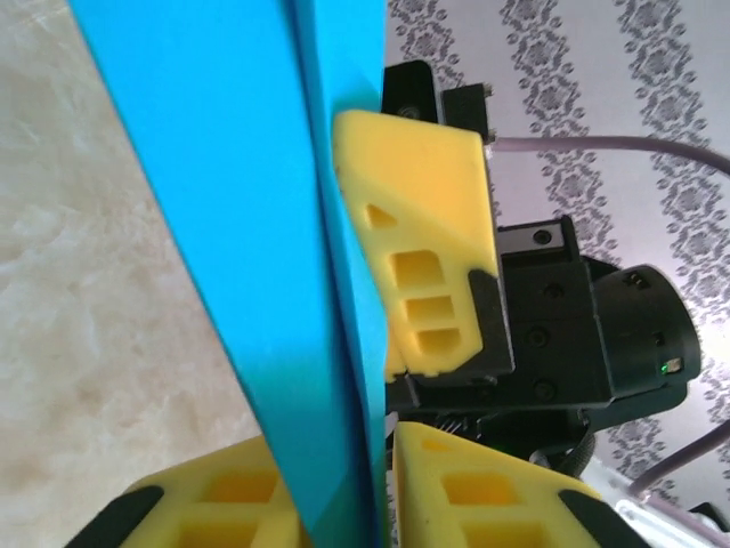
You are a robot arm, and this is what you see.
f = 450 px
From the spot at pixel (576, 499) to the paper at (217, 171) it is 6.3cm.
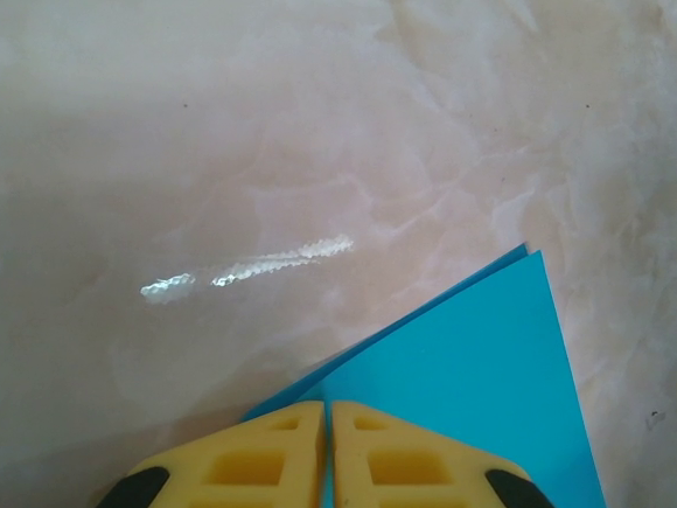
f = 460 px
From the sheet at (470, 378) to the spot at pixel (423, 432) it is 4.8cm.
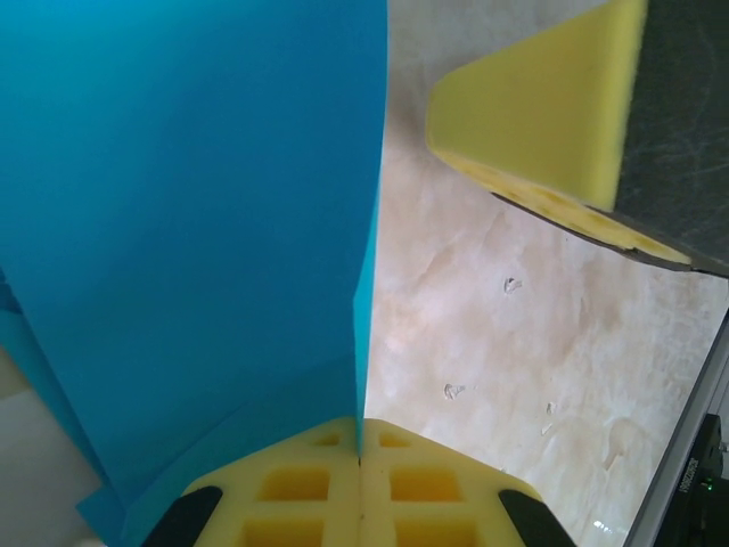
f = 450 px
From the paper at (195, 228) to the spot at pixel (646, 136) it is 8.3cm.
